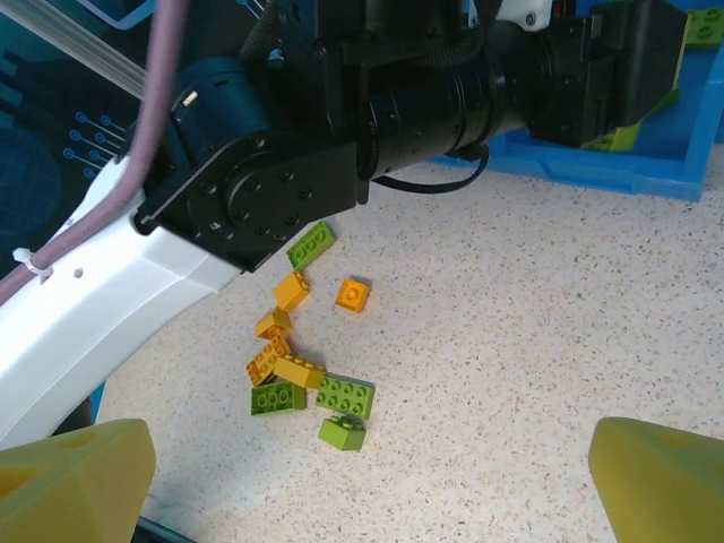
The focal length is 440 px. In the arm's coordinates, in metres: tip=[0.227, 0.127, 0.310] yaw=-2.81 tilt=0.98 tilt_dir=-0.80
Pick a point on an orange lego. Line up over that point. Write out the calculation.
Orange lego: at (353, 294)
Spot straight below the gripper: (589, 448)
Offset right in the image ≈ -0.201 m
Offset up in the image ≈ 0.159 m
Image right, in the arm's axes = (cos(yaw), sin(yaw)) = (cos(-2.81), sin(-2.81)) = (-0.946, -0.326)
Image up, in the arm's axes = (-sin(yaw), cos(yaw)) = (0.326, -0.946)
Move = offset right × image right + offset up × image up = -0.201 × (-0.946, -0.326) + 0.159 × (0.326, -0.946) = (0.242, -0.085) m
Goal = tip + move = (0.227, 0.127) + (0.242, -0.085) = (0.469, 0.042) m
Length of the move = √(0.242² + (-0.085)²) = 0.256 m
Lined up before moving (within 0.02 m)? 0.256 ≥ 0.02, so no
